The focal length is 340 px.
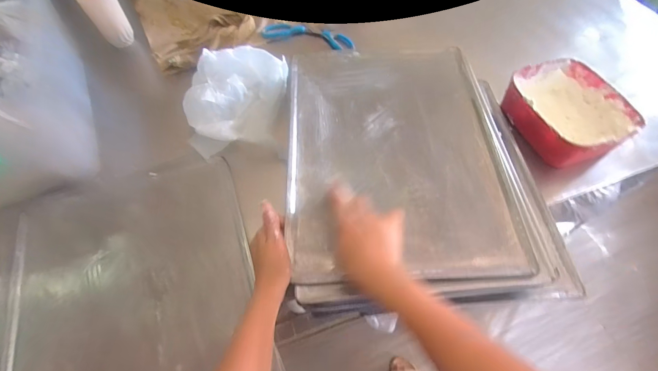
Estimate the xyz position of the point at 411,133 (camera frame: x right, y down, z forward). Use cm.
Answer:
(13.8, -8.7, 56.5)

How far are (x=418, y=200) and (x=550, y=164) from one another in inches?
11.47

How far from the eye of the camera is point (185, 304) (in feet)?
1.564

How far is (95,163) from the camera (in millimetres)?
590

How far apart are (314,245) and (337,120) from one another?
23.2cm

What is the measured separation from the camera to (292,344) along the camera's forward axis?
1.126 meters

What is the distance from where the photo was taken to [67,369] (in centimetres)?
44.2

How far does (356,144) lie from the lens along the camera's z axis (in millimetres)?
557

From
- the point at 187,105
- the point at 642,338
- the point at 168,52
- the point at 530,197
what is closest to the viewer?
the point at 530,197

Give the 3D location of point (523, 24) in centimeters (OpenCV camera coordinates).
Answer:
(47.9, -39.6, 83.2)

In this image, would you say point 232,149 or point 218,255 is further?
point 232,149

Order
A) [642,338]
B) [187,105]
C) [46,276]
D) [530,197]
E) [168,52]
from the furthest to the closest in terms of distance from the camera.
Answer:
[642,338] → [168,52] → [187,105] → [530,197] → [46,276]

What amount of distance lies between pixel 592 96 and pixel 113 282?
0.879 m

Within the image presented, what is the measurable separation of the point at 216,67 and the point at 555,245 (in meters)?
0.683

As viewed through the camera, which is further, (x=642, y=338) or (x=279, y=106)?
(x=642, y=338)

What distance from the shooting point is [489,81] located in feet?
2.398

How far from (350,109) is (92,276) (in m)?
0.482

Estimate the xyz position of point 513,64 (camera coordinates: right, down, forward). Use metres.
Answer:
(0.412, -0.270, 0.754)

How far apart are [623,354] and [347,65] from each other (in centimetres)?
139.7

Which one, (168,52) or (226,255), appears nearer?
(226,255)

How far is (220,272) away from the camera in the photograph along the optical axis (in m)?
0.497

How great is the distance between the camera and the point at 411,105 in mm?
591

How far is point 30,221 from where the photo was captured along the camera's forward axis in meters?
0.536
